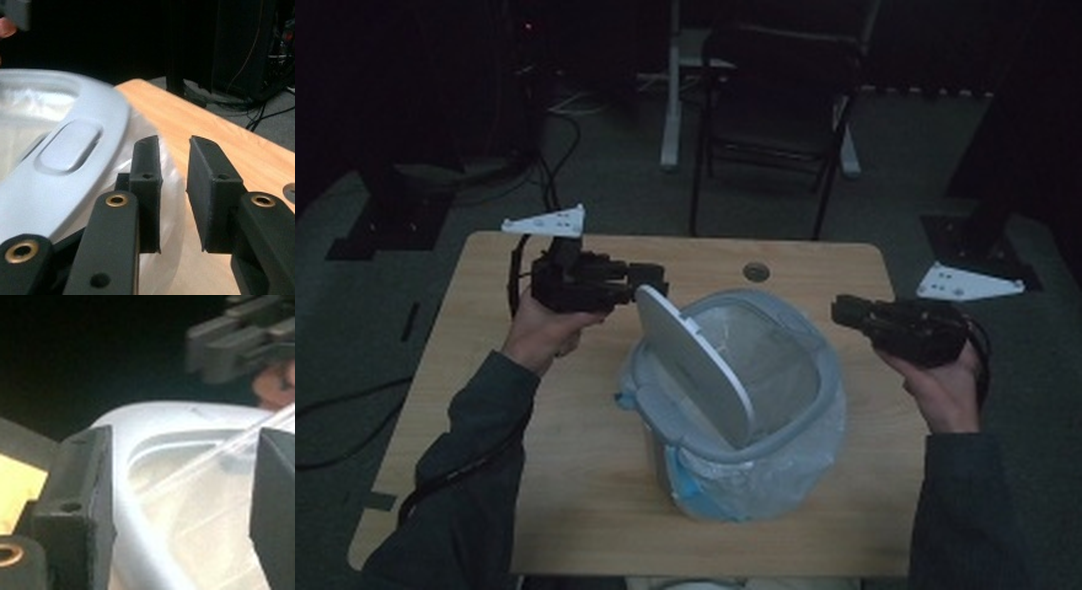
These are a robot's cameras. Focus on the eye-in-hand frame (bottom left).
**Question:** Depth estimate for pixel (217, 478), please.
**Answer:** approx. 8.9 in

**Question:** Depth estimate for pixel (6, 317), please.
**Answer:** approx. 53.6 in

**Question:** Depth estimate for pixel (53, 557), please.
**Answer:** approx. 2.9 in

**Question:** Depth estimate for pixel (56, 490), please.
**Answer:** approx. 3.2 in

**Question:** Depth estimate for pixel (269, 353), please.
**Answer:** approx. 11.8 in

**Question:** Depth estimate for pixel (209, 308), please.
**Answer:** approx. 47.7 in

